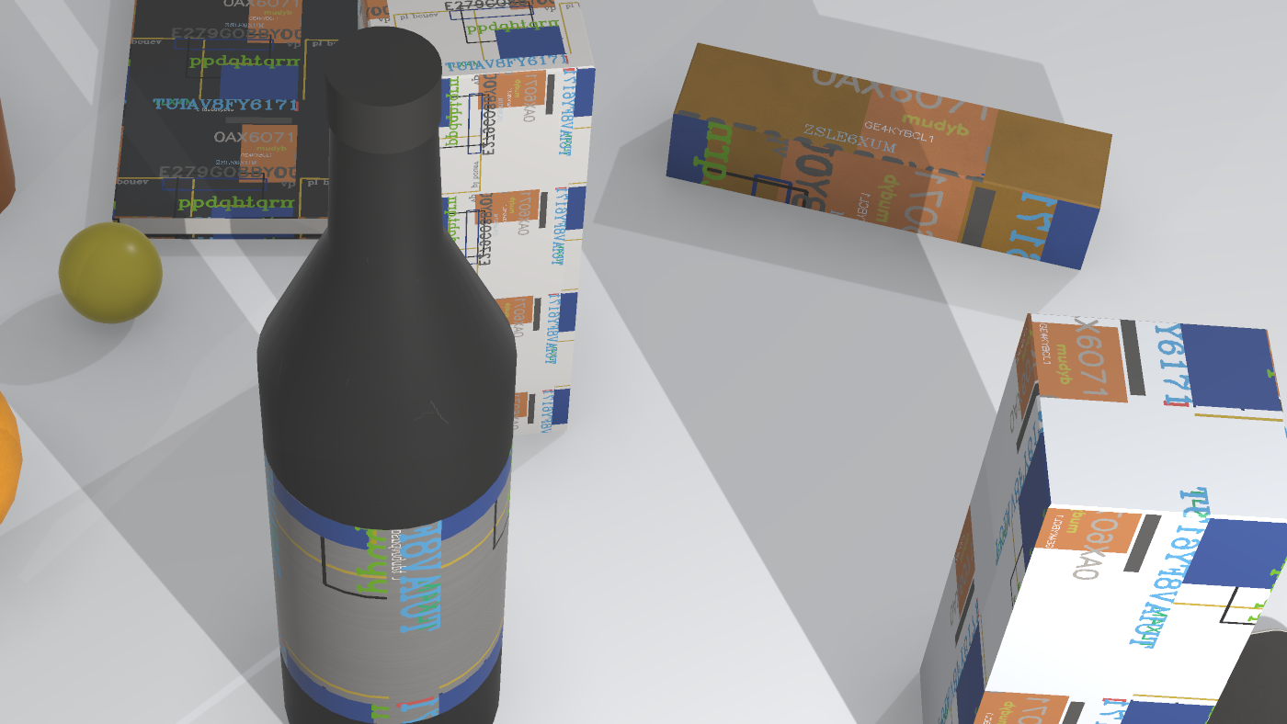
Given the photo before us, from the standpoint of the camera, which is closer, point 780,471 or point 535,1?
point 535,1

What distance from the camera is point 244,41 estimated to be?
1.025 m

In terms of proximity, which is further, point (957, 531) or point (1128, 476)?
point (957, 531)

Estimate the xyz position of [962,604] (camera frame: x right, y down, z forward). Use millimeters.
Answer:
(105, 80, 782)

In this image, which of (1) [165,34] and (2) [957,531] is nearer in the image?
(2) [957,531]

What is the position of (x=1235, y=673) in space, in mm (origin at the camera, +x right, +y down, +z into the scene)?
(214, 113, 859)

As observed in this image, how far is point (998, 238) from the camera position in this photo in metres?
0.989

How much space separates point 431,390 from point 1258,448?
0.237m

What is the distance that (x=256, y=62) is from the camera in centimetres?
101.7

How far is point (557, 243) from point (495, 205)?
31mm

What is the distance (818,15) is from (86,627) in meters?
0.445

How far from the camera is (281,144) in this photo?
987 millimetres

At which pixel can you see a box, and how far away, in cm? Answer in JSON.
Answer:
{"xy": [889, 155], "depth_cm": 97.3}

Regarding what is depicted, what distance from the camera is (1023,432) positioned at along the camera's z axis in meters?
0.702

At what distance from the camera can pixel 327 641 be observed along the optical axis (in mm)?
753

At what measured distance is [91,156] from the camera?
0.993 metres

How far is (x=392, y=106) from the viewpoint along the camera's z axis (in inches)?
23.56

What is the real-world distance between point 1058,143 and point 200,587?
395mm
